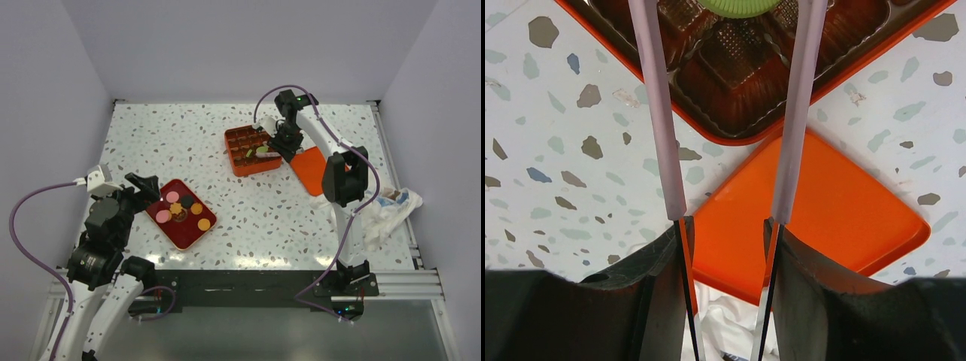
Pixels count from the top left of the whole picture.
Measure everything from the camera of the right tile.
### Distance, the lid at column 823, row 218 to the spot at pixel column 856, row 58? Reply in plain English.
The segment joining the lid at column 823, row 218 and the spot at pixel column 856, row 58 has a length of 16.2 cm.

### For this image, determine the depth of the lid at column 823, row 218. Reply in plain English.
Measured from the camera, the lid at column 823, row 218 is 25.9 cm away.

### The spot at pixel column 720, row 73 further away than the spot at pixel column 523, row 306?
Yes.

### I'd like to know which is nearer the camera: the spot at pixel column 853, row 53 or the spot at pixel column 801, row 82. Reply in plain English.
Of the spot at pixel column 801, row 82 and the spot at pixel column 853, row 53, the one nearer the lens is the spot at pixel column 801, row 82.

### Can you tell how far the spot at pixel column 752, row 268 is from the camera? Reply in plain English.
The camera is separated from the spot at pixel column 752, row 268 by 30.3 cm.

### How long would a straight line from the spot at pixel column 853, row 53 to the spot at pixel column 914, row 149 be? Reply in plain English.
The spot at pixel column 853, row 53 and the spot at pixel column 914, row 149 are 12.7 cm apart.

### Between the spot at pixel column 856, row 58 and the spot at pixel column 914, row 149, which is nearer the lens? Reply in plain English.
The nearer to the camera, of the spot at pixel column 914, row 149 and the spot at pixel column 856, row 58, is the spot at pixel column 856, row 58.

